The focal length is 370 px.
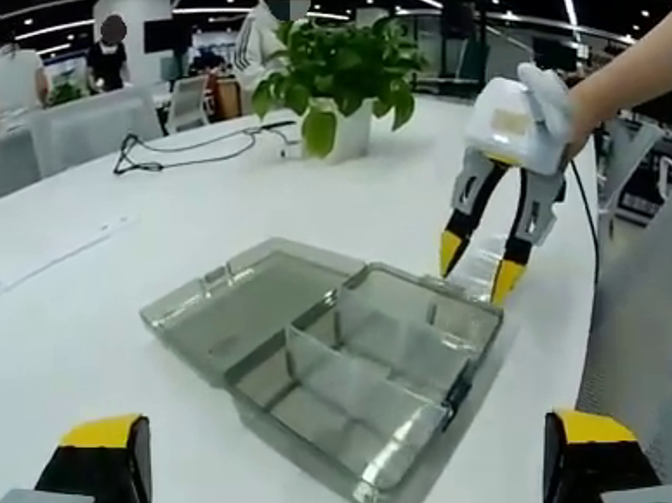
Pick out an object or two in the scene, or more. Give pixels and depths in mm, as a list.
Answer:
- box [336,356]: 203 mm

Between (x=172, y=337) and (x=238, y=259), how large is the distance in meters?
0.11

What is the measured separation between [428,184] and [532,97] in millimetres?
403

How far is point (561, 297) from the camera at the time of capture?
326 mm

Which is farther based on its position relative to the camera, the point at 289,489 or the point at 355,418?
the point at 355,418

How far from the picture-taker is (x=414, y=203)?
0.53 metres

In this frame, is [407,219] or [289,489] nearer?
[289,489]

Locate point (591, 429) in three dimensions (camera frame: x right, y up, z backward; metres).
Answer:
(0.074, -0.052, -0.078)

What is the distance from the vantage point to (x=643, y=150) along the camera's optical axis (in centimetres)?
92.1

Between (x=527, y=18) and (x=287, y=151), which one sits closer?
(x=287, y=151)

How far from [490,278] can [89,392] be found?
388mm

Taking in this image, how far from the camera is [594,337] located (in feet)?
0.94

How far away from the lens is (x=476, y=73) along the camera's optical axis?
1.86 m

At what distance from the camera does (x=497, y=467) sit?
0.18 m

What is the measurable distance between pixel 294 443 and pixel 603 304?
13.23 inches

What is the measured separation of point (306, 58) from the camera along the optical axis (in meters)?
0.64

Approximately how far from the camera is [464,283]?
0.35 m

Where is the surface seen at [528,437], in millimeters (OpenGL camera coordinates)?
(126, -123, -194)
